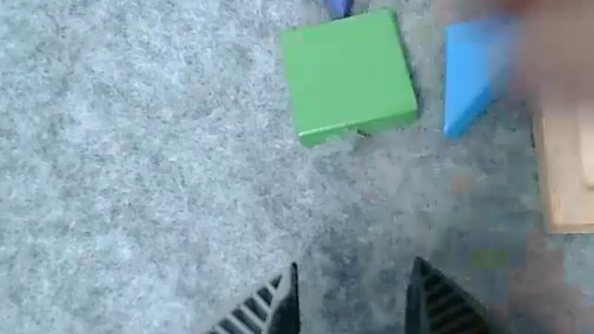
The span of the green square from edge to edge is 0.03 m.
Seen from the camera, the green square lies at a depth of 0.16 m.
